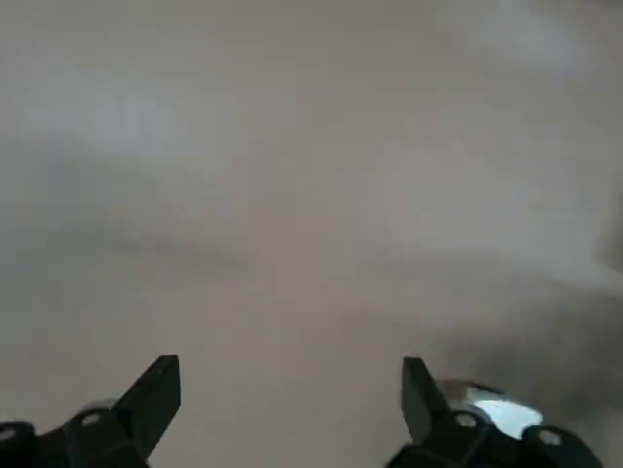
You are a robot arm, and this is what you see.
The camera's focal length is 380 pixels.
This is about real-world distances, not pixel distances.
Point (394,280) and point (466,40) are 26 centimetres apart.
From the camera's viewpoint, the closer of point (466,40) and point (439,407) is point (439,407).
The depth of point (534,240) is 41 centimetres.
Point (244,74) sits 39 centimetres from the camera.
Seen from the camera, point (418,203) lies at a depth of 40 centimetres.
